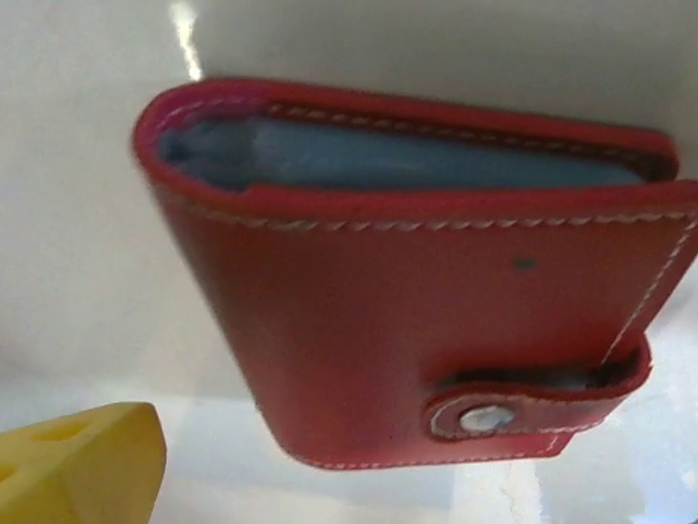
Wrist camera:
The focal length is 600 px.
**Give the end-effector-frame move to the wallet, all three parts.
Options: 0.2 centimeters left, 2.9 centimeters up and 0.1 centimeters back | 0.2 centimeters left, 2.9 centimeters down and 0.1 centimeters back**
0.2 centimeters left, 2.9 centimeters up and 0.1 centimeters back

